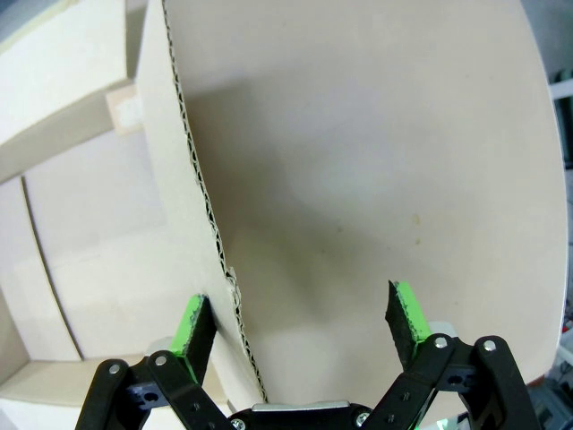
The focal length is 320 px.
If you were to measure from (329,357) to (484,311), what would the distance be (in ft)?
0.625

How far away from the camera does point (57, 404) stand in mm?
239

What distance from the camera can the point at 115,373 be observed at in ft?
0.286

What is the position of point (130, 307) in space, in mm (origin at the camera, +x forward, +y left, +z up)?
(326, 174, -95)

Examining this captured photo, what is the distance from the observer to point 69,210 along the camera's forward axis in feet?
1.016

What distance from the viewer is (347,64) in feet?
0.945

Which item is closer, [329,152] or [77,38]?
[77,38]

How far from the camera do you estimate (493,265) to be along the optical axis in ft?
1.040

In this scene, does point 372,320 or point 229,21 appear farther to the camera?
point 372,320

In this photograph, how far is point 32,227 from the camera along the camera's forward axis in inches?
12.32

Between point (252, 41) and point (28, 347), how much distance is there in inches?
19.60

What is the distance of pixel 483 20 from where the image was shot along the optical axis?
0.898ft

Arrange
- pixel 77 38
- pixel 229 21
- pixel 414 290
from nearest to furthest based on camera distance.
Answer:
pixel 77 38, pixel 229 21, pixel 414 290

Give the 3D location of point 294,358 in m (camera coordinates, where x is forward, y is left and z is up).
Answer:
(0.336, -0.007, -0.149)

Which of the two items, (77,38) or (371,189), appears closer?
(77,38)

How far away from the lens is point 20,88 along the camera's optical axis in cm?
19.0

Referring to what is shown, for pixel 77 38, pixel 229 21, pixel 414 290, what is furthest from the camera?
pixel 414 290

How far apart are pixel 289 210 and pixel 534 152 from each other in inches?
11.48

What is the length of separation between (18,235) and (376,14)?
489 millimetres

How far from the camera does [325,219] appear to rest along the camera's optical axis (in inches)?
12.26

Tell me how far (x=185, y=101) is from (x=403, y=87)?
21.4cm

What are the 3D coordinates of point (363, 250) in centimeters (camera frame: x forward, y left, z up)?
(31.6, -7.5, -2.8)

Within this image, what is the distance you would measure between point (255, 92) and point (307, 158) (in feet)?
0.263
